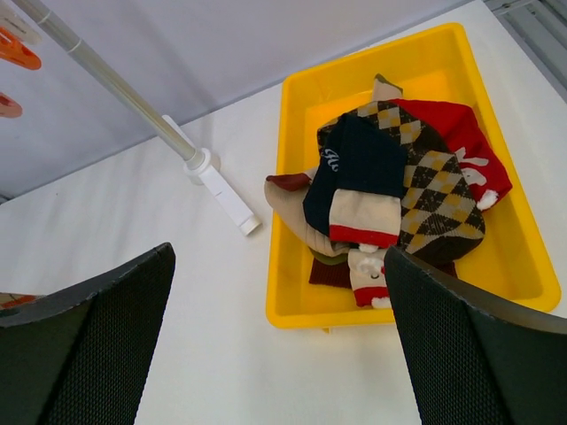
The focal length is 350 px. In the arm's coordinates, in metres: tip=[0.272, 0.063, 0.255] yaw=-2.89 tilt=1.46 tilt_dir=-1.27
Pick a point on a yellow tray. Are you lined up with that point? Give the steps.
Yellow tray: pixel (431, 64)
Going straight down, the gripper lands at: (387, 356)
Error right in the image ~ 0.120 m
Error up in the image ~ 0.367 m
Image right, in the arm's axes = (cos(yaw), sin(yaw)) = (cos(-2.89), sin(-2.89)) = (-0.969, -0.249)
Image up, in the arm's axes = (-sin(yaw), cos(yaw)) = (0.249, -0.969)
Move = error right * image right + error up * image up = 0.120 * (-0.969, -0.249) + 0.367 * (0.249, -0.969) = (-0.025, -0.386) m
Goal = tip + move = (0.272, 0.063) + (-0.025, -0.386) = (0.247, -0.323) m
Length of the move = sqrt((-0.025)**2 + (-0.386)**2) = 0.387 m
Lined up (within 0.02 m)? 0.387 >= 0.02, so no
